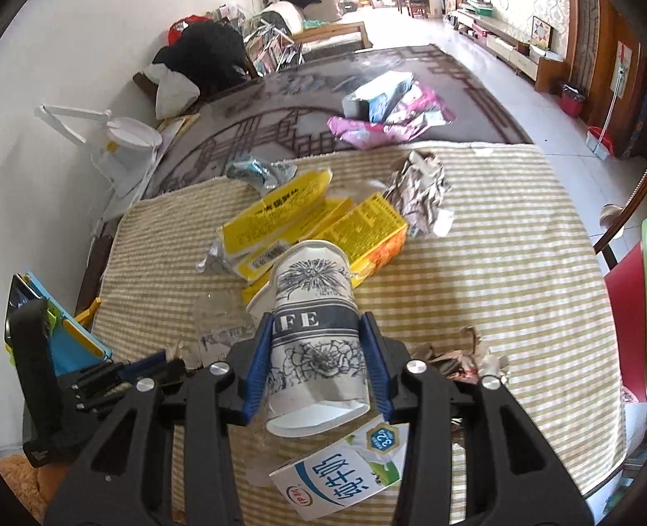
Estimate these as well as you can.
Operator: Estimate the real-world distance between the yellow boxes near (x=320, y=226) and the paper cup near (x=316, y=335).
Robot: about 12.0 centimeters
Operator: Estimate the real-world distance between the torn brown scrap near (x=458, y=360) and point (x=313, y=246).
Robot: about 11.8 centimeters
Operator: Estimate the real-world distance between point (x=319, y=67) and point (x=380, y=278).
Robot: about 54.5 centimeters
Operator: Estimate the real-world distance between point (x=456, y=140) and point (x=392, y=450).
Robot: about 34.0 centimeters
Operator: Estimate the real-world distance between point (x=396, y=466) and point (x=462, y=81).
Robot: about 55.6 centimeters
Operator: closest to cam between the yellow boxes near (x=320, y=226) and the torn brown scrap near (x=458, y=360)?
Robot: the torn brown scrap
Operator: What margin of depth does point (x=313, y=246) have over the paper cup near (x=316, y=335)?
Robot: about 3.2 centimeters
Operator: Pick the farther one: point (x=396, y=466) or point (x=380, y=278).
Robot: point (x=380, y=278)
